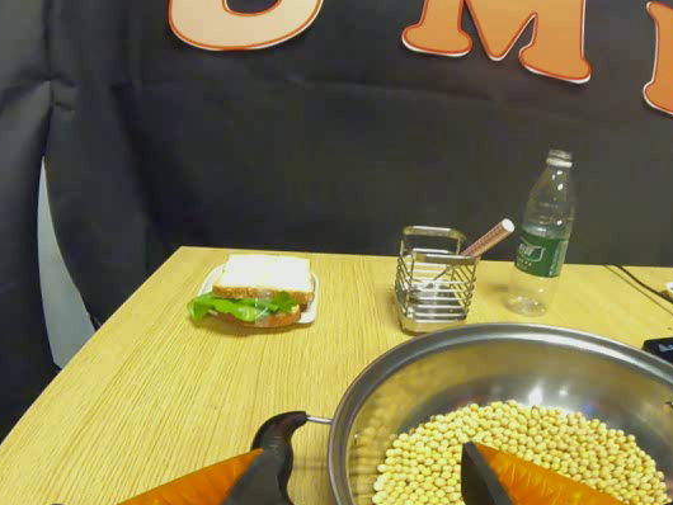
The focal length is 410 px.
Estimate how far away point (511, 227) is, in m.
0.369
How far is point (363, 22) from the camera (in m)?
0.563
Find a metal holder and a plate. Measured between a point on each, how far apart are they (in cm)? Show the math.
Metal holder: pixel (436, 273), depth ≈ 45.3 cm
Plate: pixel (306, 314), depth ≈ 43.2 cm
Difference across the image ≈ 15.2 cm
Depth difference = 45.3 - 43.2 = 2.1 cm
Total distance = sqrt(difference across the image^2 + depth difference^2) = sqrt(15.2^2 + 2.1^2) = 15.3 cm
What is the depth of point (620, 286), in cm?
60.9
